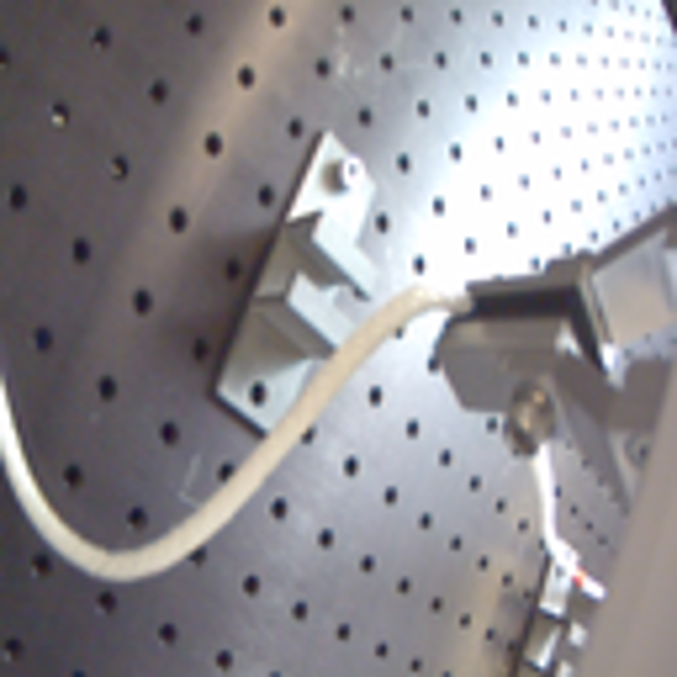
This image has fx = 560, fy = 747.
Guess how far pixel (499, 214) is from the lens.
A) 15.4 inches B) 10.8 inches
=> B) 10.8 inches
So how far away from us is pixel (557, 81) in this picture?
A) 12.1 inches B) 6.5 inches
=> A) 12.1 inches
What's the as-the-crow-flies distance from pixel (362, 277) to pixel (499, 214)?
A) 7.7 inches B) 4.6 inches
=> B) 4.6 inches
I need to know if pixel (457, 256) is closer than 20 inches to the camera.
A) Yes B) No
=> A) Yes
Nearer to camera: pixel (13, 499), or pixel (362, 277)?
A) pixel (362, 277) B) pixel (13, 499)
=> B) pixel (13, 499)
